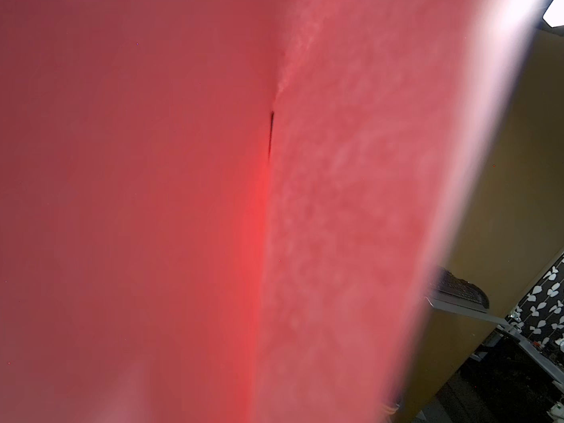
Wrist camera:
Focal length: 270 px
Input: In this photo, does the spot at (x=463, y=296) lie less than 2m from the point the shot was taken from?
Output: yes
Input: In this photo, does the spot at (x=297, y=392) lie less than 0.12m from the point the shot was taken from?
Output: yes
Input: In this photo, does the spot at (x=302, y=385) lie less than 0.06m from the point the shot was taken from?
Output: no
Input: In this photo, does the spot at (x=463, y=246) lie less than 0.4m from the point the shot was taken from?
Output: no
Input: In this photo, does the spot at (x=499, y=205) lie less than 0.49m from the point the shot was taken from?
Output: no
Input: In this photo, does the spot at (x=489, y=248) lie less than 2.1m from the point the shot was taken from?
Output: yes
